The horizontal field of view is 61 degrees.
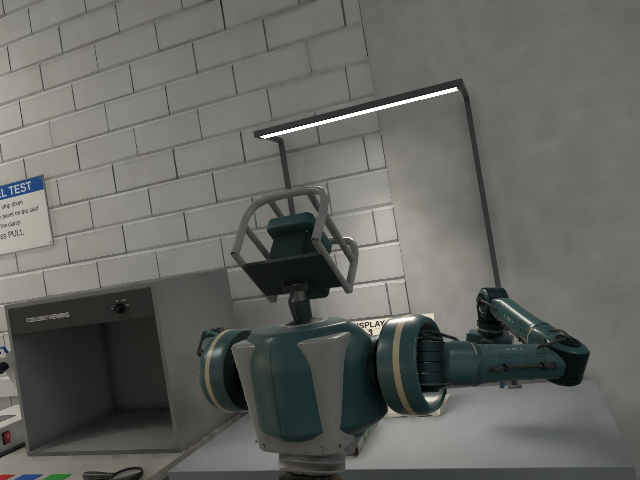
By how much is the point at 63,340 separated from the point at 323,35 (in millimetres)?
1427

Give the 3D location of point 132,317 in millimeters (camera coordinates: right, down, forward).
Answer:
(-553, 228, 1603)

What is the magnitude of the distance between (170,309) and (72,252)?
0.930m

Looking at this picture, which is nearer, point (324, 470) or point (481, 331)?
point (324, 470)

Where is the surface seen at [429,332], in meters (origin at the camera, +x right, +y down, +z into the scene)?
(0.205, 0.173, 1.017)

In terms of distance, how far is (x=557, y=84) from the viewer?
1.636 m

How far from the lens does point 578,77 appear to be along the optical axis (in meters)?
1.616

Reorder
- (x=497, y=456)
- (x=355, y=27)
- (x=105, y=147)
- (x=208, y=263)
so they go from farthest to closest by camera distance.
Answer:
(x=105, y=147) > (x=208, y=263) > (x=355, y=27) > (x=497, y=456)

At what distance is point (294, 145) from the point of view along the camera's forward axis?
1940mm

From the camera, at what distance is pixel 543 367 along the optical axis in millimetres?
1020

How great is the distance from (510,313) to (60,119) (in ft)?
6.500

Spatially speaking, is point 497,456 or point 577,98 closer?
point 497,456

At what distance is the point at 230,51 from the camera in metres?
2.012

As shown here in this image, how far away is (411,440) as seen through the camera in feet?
4.506

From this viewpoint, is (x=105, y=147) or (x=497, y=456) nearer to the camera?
(x=497, y=456)

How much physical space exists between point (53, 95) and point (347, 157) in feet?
4.407

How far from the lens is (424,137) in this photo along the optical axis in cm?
177.9

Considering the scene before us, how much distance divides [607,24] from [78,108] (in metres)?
1.968

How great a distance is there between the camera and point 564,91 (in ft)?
5.348

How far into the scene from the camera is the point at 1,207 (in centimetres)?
243.3

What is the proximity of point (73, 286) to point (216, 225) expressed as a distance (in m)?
0.749

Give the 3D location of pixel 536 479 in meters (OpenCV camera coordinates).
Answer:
(0.446, 0.493, 1.120)

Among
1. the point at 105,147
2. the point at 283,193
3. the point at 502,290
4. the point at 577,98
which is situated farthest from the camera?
the point at 105,147
